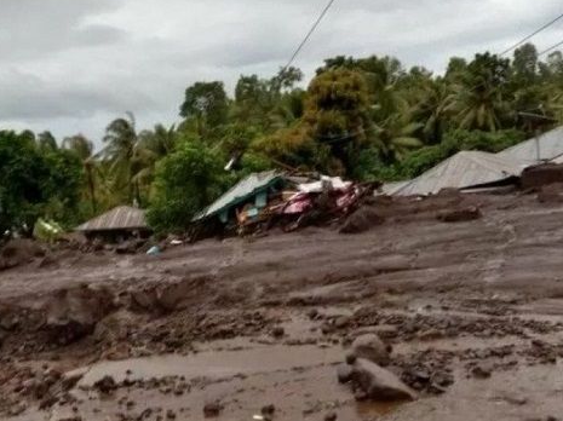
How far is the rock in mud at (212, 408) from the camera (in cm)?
854.7
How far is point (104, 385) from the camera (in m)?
9.883
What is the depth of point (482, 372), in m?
8.492
